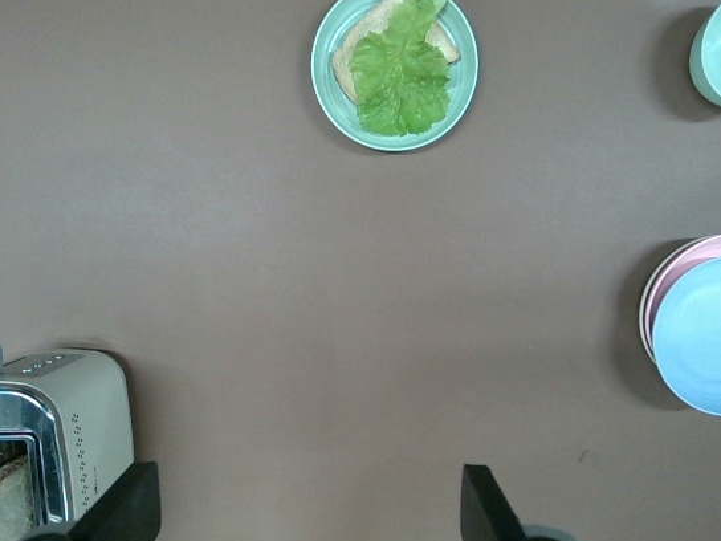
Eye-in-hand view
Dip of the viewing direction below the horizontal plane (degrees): 86
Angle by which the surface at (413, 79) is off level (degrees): 14
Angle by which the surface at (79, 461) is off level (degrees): 88
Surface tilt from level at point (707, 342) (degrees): 3
